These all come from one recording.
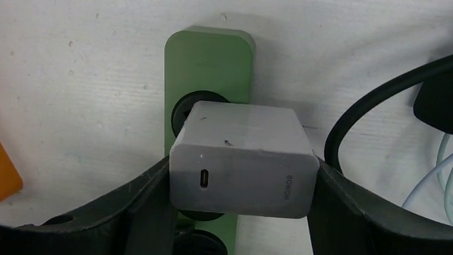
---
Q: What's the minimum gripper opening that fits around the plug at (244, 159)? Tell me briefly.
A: Probably around 0.055 m.
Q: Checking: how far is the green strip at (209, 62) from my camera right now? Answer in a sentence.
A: It's 0.163 m away.
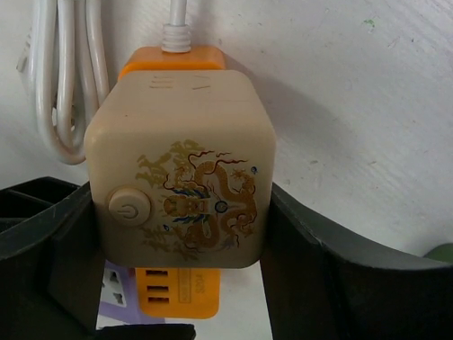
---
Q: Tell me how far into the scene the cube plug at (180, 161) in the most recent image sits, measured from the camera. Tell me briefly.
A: Looks like 0.105 m.
